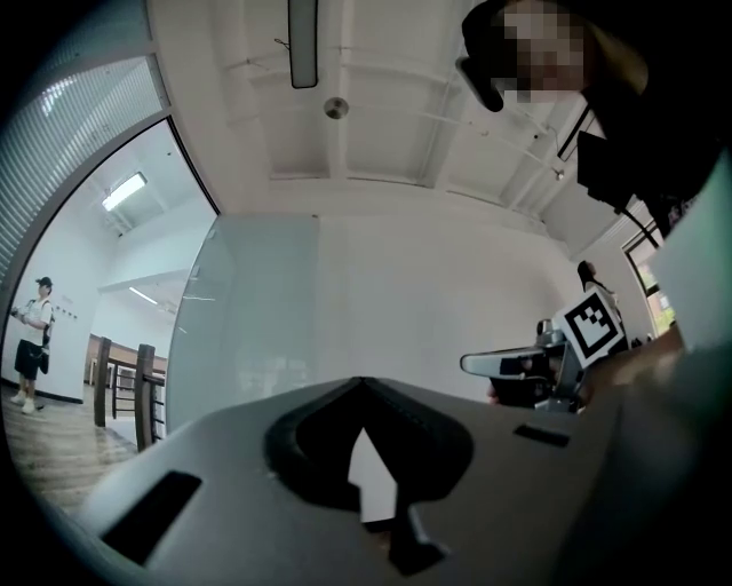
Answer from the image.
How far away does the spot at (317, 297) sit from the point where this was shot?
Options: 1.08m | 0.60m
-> 1.08m
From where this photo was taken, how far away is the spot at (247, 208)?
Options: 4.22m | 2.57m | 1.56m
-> 1.56m
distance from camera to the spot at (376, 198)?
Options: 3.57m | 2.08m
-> 2.08m
